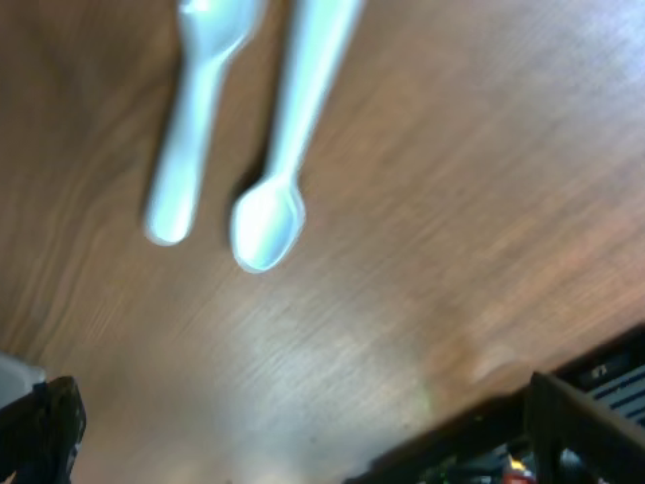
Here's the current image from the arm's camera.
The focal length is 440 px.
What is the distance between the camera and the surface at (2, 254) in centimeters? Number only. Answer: 24.0
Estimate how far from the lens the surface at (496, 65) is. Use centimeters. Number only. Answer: 18.0
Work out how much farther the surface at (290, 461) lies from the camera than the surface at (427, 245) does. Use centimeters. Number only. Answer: 17.3
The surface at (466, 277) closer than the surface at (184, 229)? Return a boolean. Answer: False
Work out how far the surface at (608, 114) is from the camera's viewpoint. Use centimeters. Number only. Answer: 19.6
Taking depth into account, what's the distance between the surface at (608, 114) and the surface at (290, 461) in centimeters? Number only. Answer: 37.8
